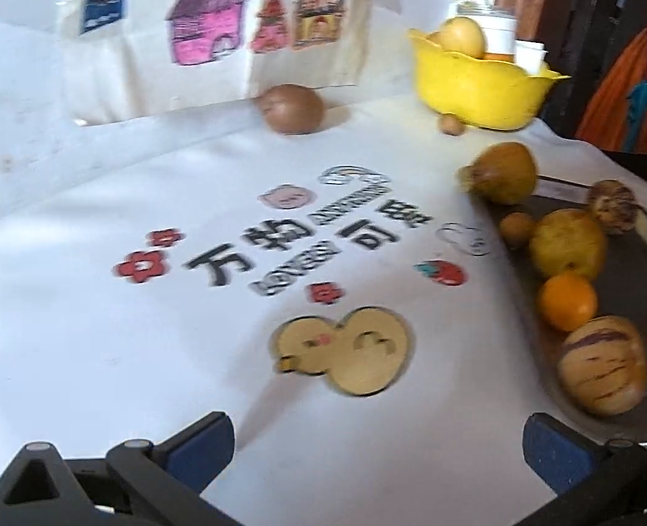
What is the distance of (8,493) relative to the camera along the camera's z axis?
0.065 meters

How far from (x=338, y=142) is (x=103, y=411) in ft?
1.109

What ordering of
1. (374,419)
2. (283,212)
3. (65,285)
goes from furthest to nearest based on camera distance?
(283,212) > (65,285) > (374,419)

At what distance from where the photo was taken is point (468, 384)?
19.9cm

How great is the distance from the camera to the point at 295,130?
16.87 inches

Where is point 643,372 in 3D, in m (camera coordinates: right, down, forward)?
(0.145, 0.048, 0.165)

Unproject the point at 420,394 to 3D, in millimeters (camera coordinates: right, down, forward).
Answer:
(42, 58, 192)

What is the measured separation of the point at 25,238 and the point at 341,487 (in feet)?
0.817

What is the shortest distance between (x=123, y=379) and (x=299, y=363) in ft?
0.262

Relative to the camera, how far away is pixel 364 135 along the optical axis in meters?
0.464

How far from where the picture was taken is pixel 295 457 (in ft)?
0.528

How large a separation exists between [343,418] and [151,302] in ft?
0.380

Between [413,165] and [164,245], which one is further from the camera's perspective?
[413,165]

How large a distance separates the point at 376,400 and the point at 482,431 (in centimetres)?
4.9

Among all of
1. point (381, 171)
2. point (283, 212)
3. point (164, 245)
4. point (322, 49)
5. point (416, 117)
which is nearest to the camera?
point (164, 245)

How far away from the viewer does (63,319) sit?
0.204m

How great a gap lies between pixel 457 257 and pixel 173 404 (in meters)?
0.199

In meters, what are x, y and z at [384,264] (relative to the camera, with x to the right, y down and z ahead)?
(0.037, 0.001, 0.273)

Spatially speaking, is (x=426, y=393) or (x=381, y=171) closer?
(x=426, y=393)

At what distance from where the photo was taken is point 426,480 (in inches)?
6.15

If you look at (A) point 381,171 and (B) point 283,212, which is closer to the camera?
(B) point 283,212

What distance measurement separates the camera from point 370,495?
0.492 ft

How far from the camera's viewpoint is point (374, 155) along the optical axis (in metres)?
0.419
